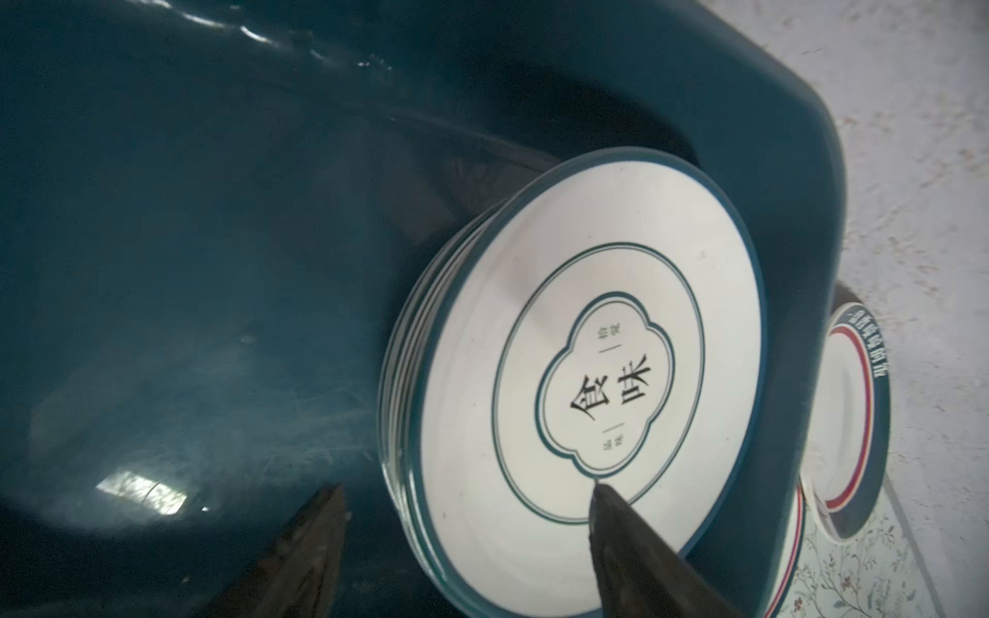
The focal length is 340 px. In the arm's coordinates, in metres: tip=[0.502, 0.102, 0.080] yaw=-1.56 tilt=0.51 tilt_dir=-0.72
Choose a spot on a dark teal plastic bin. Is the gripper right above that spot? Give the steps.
Dark teal plastic bin: at (249, 157)
Where the gripper would land: (445, 474)
Offset right in the image: about -0.058 m
Offset up in the image: about 0.099 m
Image right, in the arm's axes = (cos(yaw), sin(yaw)) = (cos(-1.56), sin(-1.56)) = (0.011, -1.000)
Image up, in the arm's axes = (-sin(yaw), cos(yaw)) = (1.000, 0.011)
Move = offset right * image right + offset up * image up = -0.058 * (0.011, -1.000) + 0.099 * (1.000, 0.011) = (0.098, 0.059) m
Target = tip + move = (0.502, 0.102) + (0.098, 0.059) = (0.600, 0.161) m
Length of the move = sqrt(0.098^2 + 0.059^2) = 0.114 m
Lined up (within 0.02 m)? 0.114 >= 0.02, so no
